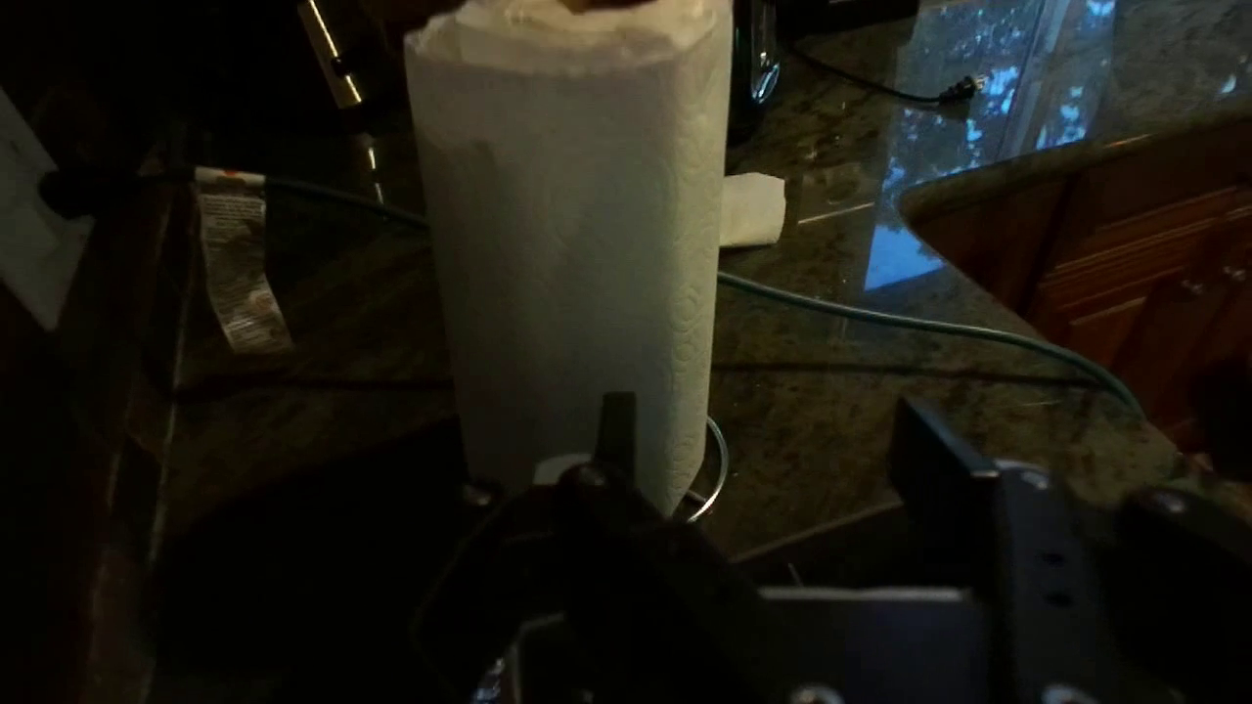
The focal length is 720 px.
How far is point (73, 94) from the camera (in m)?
0.520
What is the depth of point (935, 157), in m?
0.731
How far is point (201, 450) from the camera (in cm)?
51.2
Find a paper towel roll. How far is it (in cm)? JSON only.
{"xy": [571, 101], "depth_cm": 25.0}
